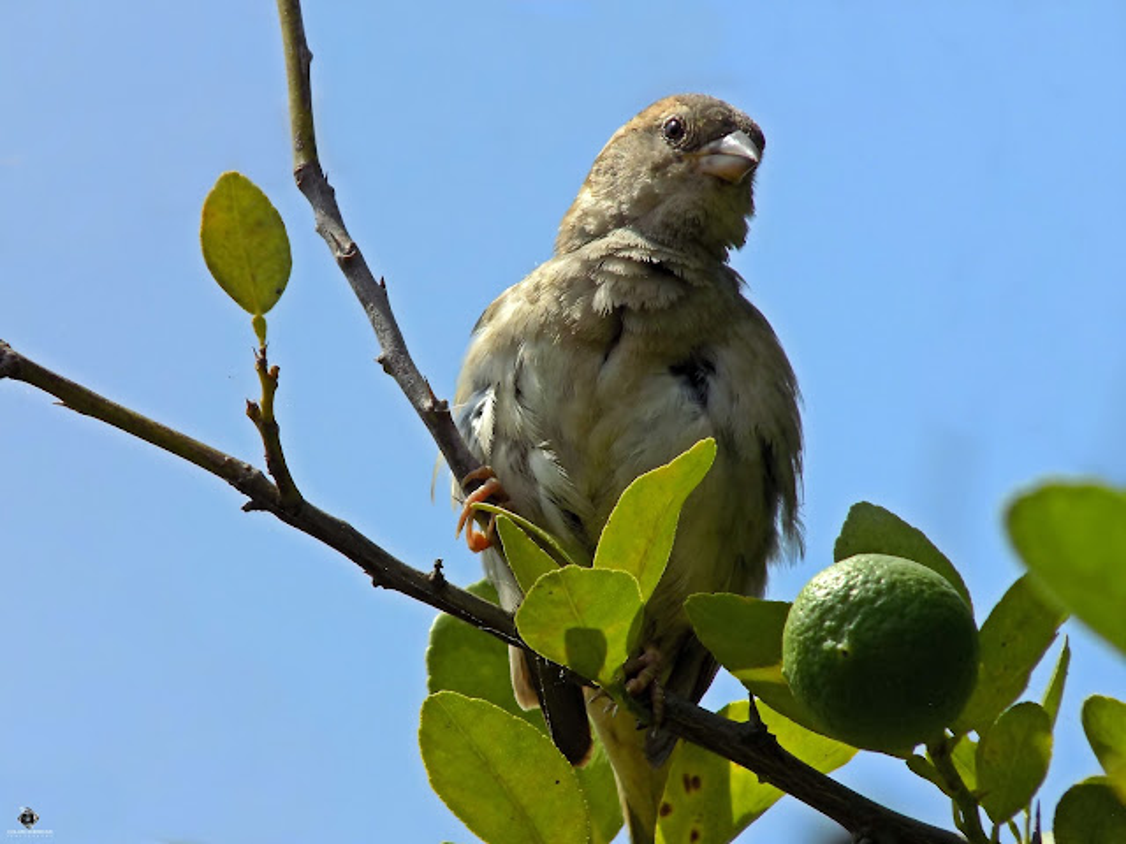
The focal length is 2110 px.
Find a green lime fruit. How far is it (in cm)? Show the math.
Position in the image: (880, 651)
Edges: (811, 581), (949, 723)
Span in pixels = sqrt((949 - 811)^2 + (723 - 581)^2) = 198 px
Real span: about 3.2 cm
Depth = focal length * real span / span in pixels = 2110 * 3.2 / 198 = 34.1 cm
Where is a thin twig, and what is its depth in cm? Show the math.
Position in the image: (271, 431)
Edges: (259, 347), (287, 509)
Span in pixels = sqrt((287 - 259)^2 + (509 - 347)^2) = 164 px
Real span: about 3.1 cm
Depth = focal length * real span / span in pixels = 2110 * 3.1 / 164 = 39.9 cm
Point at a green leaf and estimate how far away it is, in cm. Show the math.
Position in the image: (651, 517)
Edges: (618, 570), (708, 438)
Span in pixels = sqrt((708 - 618)^2 + (570 - 438)^2) = 160 px
Real span: about 2.9 cm
Depth = focal length * real span / span in pixels = 2110 * 2.9 / 160 = 38.2 cm
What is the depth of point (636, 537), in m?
0.381
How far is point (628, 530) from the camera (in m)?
0.380
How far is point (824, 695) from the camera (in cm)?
34.7
